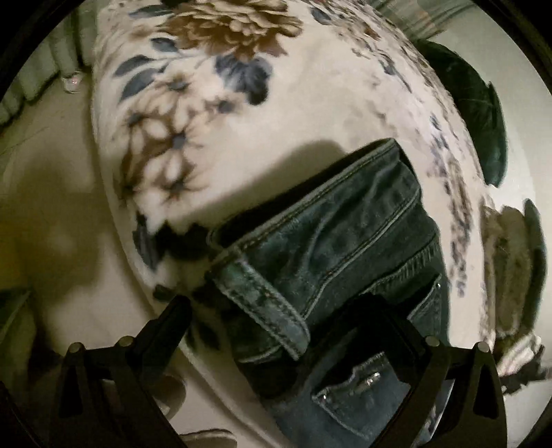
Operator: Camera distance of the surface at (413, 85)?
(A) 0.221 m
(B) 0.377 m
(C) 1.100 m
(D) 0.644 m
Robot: A
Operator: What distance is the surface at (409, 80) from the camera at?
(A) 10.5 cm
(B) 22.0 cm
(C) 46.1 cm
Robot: B
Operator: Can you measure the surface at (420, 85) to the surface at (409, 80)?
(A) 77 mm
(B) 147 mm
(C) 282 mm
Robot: A
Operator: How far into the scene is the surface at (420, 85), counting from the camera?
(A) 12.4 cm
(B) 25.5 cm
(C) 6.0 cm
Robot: B
